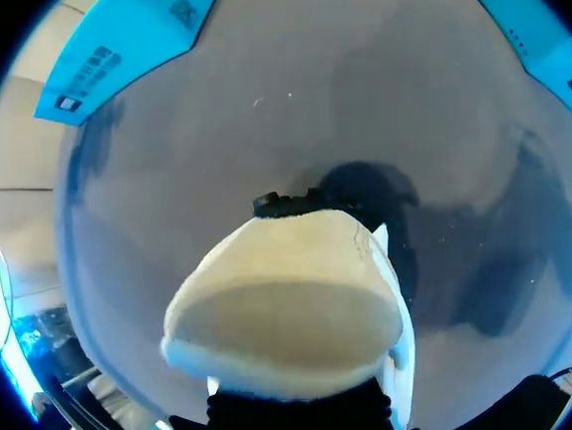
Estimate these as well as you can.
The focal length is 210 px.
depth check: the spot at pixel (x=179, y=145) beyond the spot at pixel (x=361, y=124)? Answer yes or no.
Yes
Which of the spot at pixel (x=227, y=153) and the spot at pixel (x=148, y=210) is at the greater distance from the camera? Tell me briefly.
The spot at pixel (x=148, y=210), I'd say.
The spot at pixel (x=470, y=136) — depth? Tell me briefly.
11 cm from the camera.
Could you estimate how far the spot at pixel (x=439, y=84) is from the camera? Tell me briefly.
Close to 11 cm.
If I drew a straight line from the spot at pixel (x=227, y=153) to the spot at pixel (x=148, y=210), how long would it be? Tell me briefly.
Just about 10 cm.
